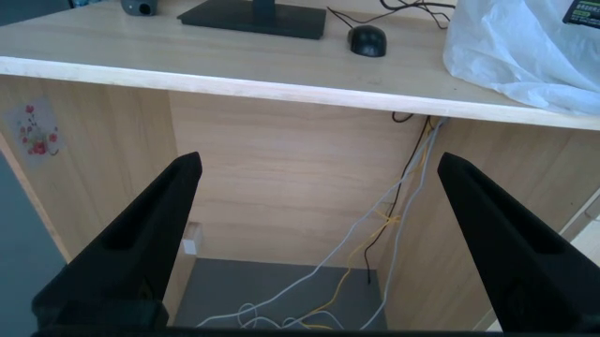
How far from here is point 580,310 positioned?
2.56 inches

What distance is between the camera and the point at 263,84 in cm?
31.0

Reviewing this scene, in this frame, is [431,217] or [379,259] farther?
[379,259]

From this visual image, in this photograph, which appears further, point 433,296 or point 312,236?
point 312,236

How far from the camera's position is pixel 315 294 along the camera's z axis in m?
1.128

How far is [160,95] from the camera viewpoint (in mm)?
749

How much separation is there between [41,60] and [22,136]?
133 mm

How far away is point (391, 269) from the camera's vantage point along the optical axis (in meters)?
1.069

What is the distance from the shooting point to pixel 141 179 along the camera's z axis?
0.688 m

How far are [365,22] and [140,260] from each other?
625 mm

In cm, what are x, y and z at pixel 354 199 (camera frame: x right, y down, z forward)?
(19.4, 8.1, 100.5)

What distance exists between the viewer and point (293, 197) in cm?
100.7

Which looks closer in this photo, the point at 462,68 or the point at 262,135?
the point at 462,68

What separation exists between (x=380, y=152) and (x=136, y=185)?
0.637 meters

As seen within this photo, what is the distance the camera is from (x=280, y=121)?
83.2 cm

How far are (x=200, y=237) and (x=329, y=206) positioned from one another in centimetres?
49.3

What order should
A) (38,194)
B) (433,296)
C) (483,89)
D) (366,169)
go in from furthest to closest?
1. (366,169)
2. (433,296)
3. (38,194)
4. (483,89)

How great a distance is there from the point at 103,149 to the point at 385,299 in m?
1.007

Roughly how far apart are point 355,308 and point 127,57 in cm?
106.7

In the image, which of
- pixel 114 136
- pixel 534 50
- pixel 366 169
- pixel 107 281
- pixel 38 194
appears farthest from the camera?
pixel 366 169

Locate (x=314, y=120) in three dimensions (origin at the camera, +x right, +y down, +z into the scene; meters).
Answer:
(0.051, -0.148, 0.829)

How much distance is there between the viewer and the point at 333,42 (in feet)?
1.495

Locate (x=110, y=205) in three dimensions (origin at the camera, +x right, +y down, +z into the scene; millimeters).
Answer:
(-351, 57, 579)
